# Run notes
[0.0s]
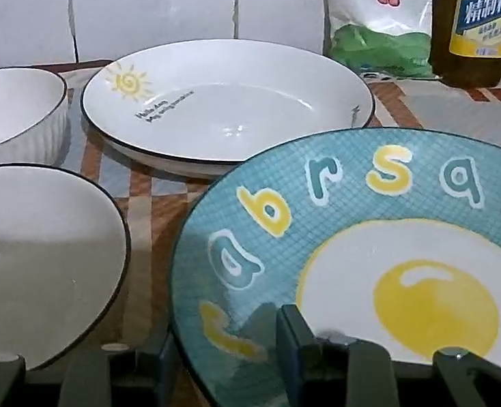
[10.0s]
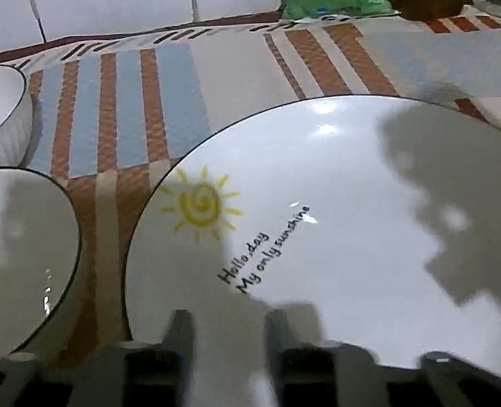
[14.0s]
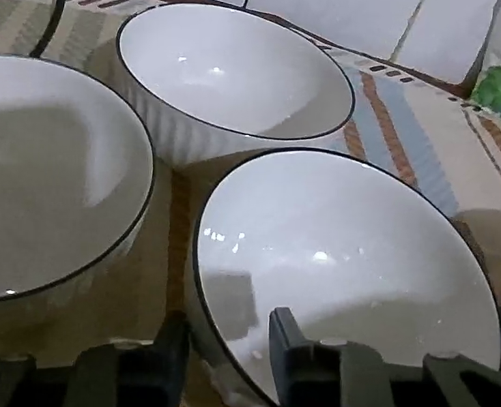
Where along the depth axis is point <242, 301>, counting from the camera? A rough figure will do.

183 mm.

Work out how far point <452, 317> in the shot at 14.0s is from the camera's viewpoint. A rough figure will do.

183 mm.

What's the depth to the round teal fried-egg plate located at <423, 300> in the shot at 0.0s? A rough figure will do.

187 mm.

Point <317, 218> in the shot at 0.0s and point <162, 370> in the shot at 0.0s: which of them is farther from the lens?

Point <317, 218> in the shot at 0.0s.

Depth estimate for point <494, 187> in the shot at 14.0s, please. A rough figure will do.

352 mm.

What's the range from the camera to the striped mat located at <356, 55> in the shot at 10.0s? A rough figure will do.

397 mm.

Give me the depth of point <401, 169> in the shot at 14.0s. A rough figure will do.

323 mm.

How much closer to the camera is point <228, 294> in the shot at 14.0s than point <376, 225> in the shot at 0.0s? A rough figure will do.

42 mm.

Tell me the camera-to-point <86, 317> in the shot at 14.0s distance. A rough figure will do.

185 mm.

